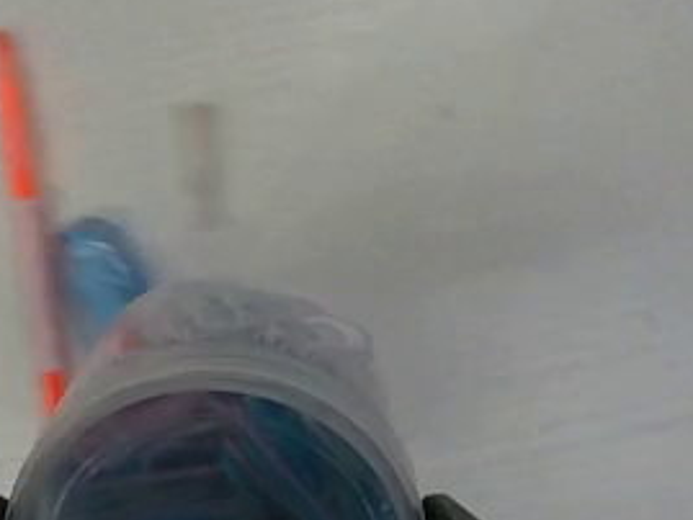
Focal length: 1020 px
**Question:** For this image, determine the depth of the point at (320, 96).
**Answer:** 27.5 centimetres

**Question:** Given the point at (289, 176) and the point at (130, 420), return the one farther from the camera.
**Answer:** the point at (289, 176)

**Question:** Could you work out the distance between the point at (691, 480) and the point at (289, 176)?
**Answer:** 13.8 centimetres

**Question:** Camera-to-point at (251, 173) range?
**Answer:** 27.8 centimetres

